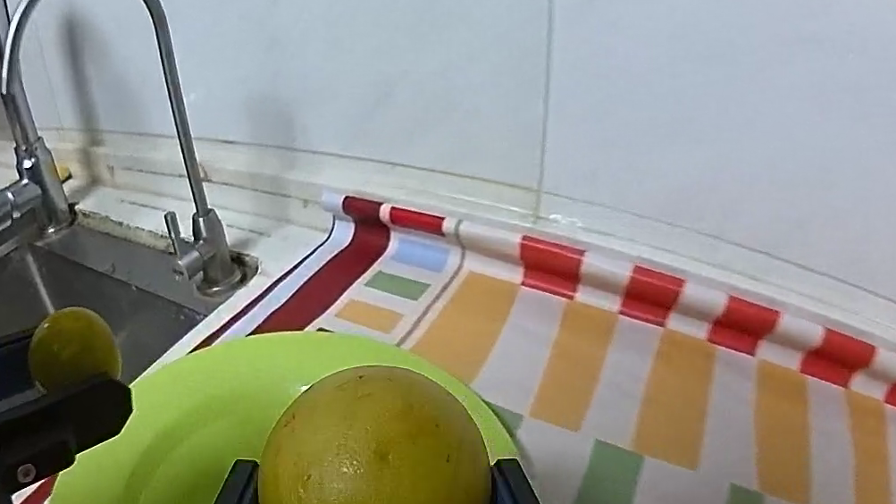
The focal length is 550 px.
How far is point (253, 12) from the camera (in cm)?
36.8
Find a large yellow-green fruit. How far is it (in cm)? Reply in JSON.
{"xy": [374, 473], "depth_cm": 9.6}
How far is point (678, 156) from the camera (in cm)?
28.1
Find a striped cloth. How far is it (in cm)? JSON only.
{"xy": [677, 416], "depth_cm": 26.8}
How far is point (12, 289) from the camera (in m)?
0.459
